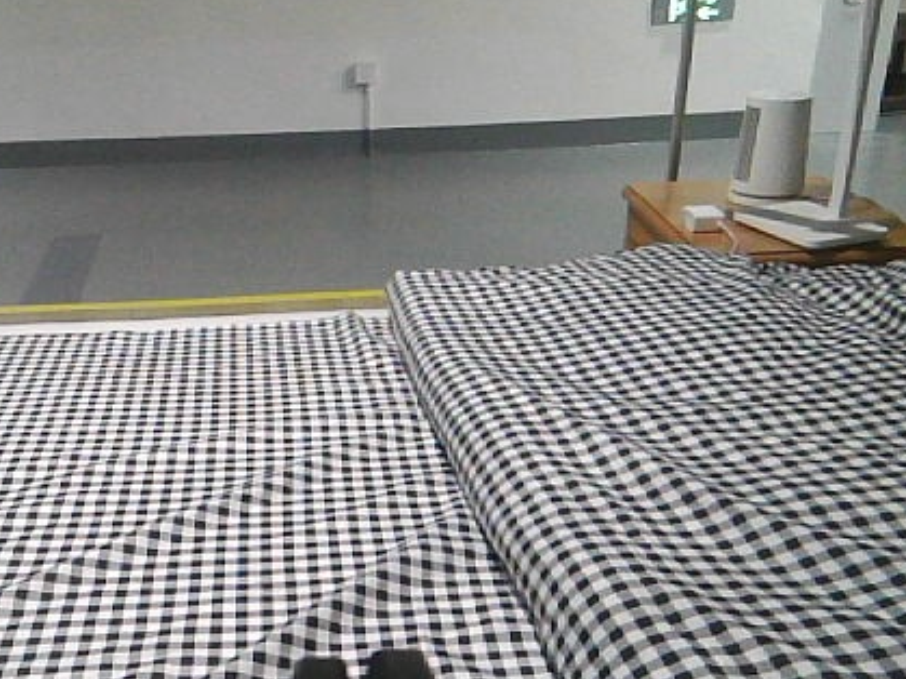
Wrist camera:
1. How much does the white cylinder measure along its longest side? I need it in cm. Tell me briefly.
18 cm end to end.
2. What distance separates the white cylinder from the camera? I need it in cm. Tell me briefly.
About 190 cm from the camera.
